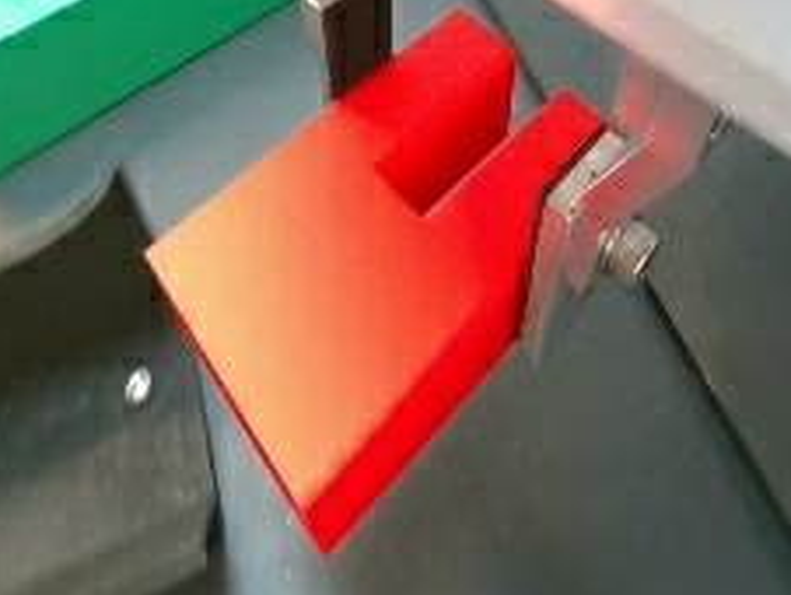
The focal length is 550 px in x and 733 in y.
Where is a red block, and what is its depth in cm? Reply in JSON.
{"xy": [355, 288], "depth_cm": 12.4}
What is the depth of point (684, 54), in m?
0.07
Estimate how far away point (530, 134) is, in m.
0.14
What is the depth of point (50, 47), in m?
0.28
